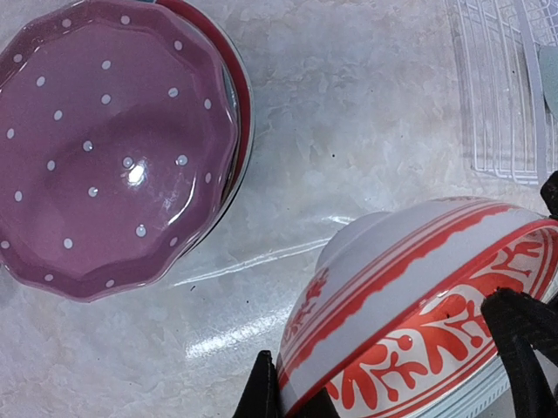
Range to the spot at pixel (186,70), in inches? Digits only.
6.9
Which is nearer to the camera, would you say: the spot at pixel (40,380) or the spot at pixel (512,151)?
spot at pixel (40,380)
What depth does the camera see the spot at pixel (374,312) at, in inches? Digits only.
2.4
How far do you reckon the spot at pixel (40,380) is from the spot at pixel (115,333), in inches? Digits only.
4.7
